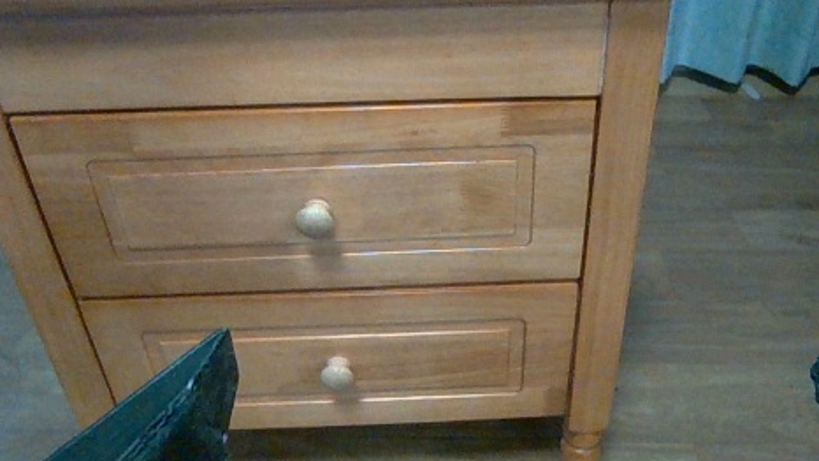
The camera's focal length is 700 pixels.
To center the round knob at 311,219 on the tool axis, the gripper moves 107 millimeters to the left and 184 millimeters down.
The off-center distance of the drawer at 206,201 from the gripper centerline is 182 millimeters to the left.
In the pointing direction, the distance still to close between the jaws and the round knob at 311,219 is 325 millimeters.
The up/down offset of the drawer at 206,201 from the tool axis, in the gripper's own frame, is 179 millimeters down.
